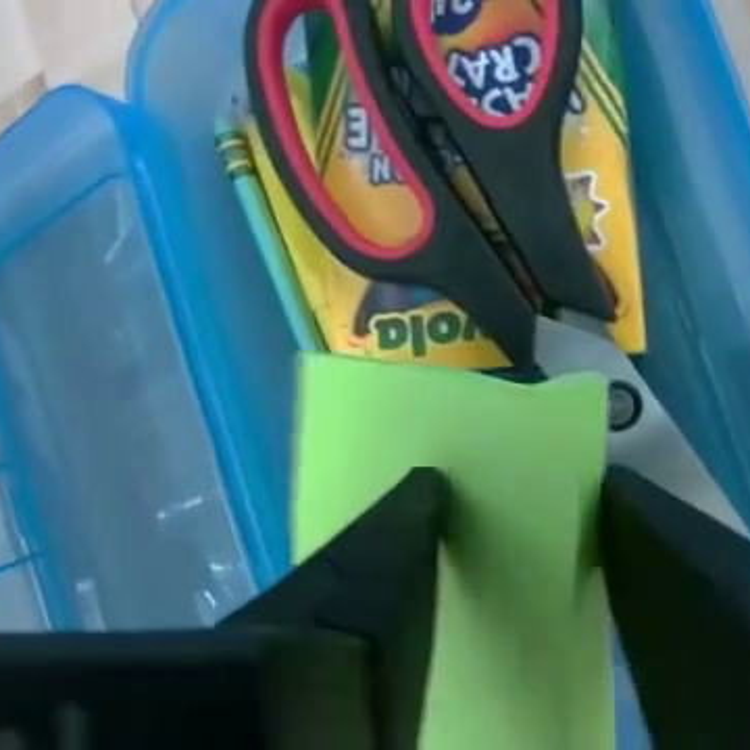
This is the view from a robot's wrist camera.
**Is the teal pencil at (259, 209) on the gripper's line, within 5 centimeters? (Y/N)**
N.

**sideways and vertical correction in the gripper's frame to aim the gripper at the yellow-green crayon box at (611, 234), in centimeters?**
right by 2.4 and up by 3.5

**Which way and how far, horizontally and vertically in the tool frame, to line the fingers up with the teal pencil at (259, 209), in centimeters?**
left by 6.3 and up by 3.7

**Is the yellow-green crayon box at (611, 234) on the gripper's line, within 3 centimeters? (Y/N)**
N.

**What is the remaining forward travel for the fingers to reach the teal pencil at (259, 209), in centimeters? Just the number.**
9.1

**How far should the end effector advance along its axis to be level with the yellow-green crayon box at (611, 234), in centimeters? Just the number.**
5.2

